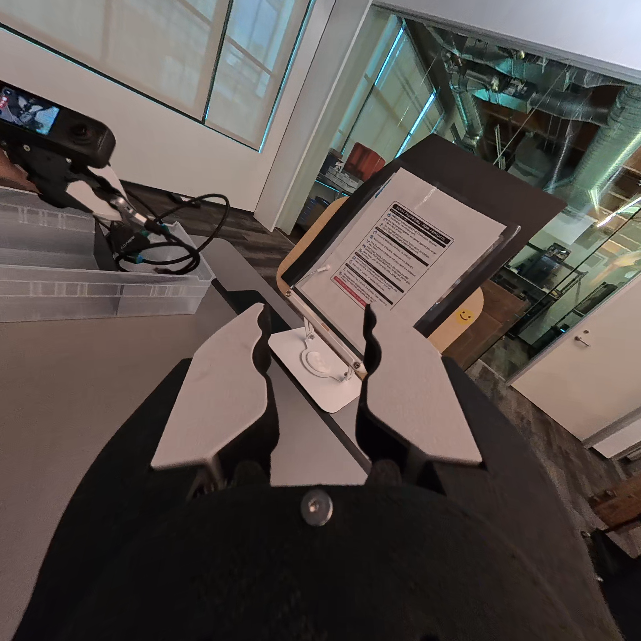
> Checking: how far is the surface at (243,86) from my camera right now in metres?
2.67m.
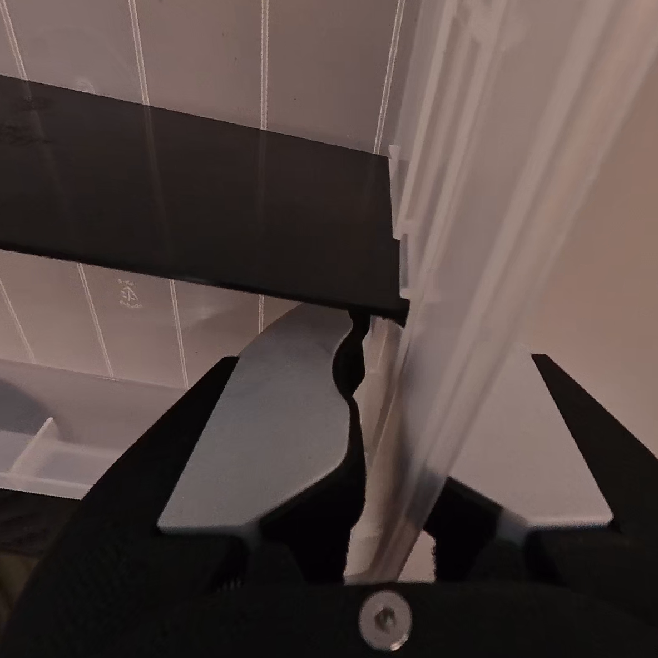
> Checking: how far is the bin at (441,295) from my camera right now in metres?
0.07m.
